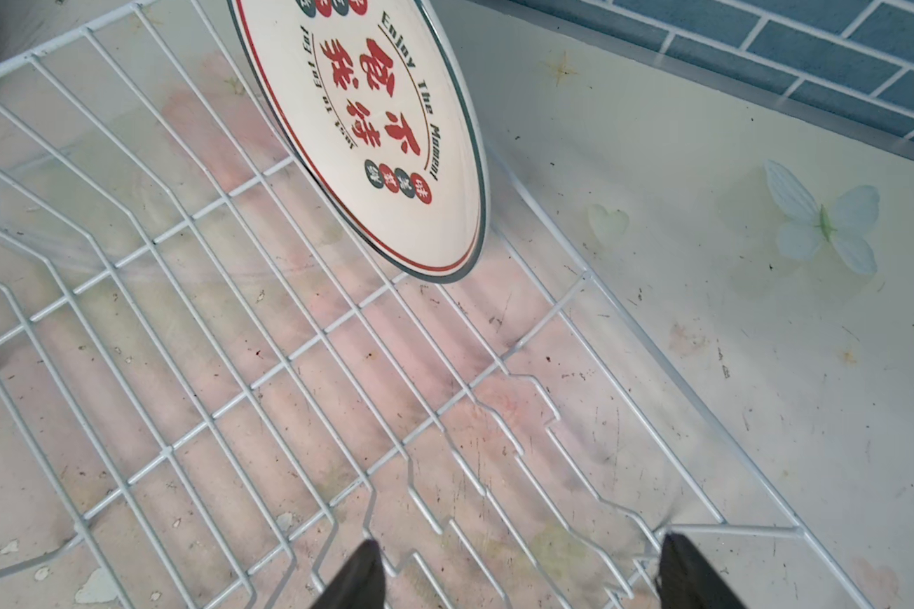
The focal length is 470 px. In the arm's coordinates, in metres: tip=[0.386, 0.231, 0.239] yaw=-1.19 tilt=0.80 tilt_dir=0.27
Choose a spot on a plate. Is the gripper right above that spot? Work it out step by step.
Plate: at (348, 51)
Going straight down, the gripper lands at: (472, 493)
Gap right in the picture ~ -0.073 m
Gap up in the picture ~ 0.209 m
Picture right, in the arm's axes = (cos(yaw), sin(yaw)) = (cos(-1.19), sin(-1.19)) = (0.372, -0.928)
Picture up, in the arm's axes = (-sin(yaw), cos(yaw)) = (0.928, 0.372)
Move = gap right * picture right + gap up * picture up = -0.073 * (0.372, -0.928) + 0.209 * (0.928, 0.372) = (0.167, 0.145) m
Goal = tip + move = (0.386, 0.231) + (0.167, 0.145) = (0.553, 0.376) m
Length of the move = sqrt(0.167**2 + 0.145**2) = 0.221 m
Lined up (within 0.02 m)? 0.221 >= 0.02, so no
